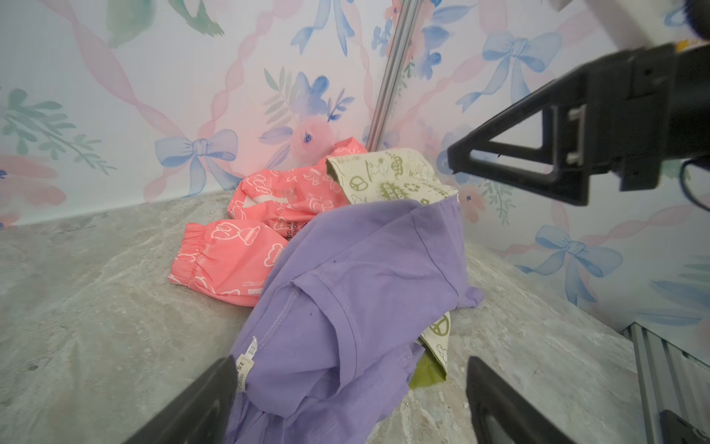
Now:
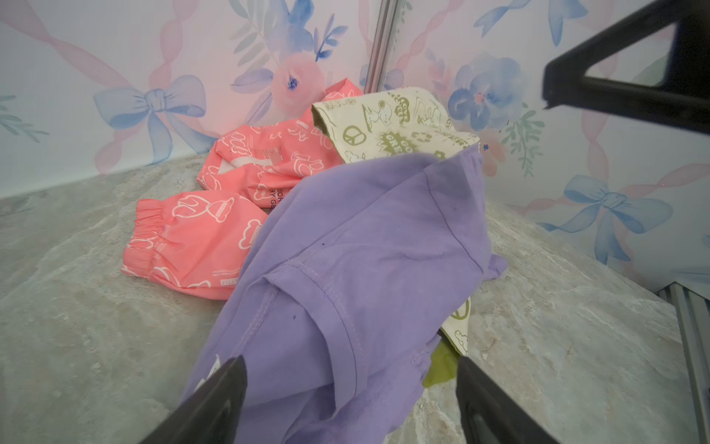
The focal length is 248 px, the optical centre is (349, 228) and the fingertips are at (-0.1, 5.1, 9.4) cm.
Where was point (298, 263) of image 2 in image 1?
[316, 273]
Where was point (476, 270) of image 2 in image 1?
[452, 292]
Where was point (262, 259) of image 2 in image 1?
[287, 271]
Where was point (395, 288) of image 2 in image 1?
[387, 297]
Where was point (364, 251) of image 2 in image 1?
[365, 267]
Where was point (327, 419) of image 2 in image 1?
[332, 396]
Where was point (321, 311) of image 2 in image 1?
[332, 310]
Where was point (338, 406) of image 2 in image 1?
[342, 384]
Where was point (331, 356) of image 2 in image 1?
[339, 345]
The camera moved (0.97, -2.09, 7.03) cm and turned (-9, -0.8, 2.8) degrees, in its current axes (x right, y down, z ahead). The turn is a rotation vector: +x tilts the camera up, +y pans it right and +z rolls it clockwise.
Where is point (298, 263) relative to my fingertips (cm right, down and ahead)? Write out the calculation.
Match in image 1: (316, 273)
Lens distortion: small, but non-square pixels can throw off triangulation
Depth ≈ 19.3 cm
Right of the camera = (x − centre x) × depth ÷ focal length = (298 − 349) × 19.3 ÷ 248 = -4.0 cm
Down from the camera = (y − centre y) × depth ÷ focal length = (263 − 228) × 19.3 ÷ 248 = 2.7 cm
Offset = (right, down, depth) − fingertips = (-4.0, 2.7, 19.3) − (-0.1, 5.1, 9.4) = (-3.9, -2.4, 9.9) cm
Between the fingers? no
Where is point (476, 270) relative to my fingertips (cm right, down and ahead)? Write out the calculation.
Match in image 1: (452, 292)
Lens distortion: small, but non-square pixels can throw off triangulation
Depth ≈ 25.6 cm
Right of the camera ≈ 13.1 cm
Down from the camera ≈ 4.1 cm
Offset = (right, down, depth) − fingertips = (13.1, 4.1, 25.6) − (-0.1, 5.1, 9.4) = (13.2, -1.0, 16.2) cm
Between the fingers? no
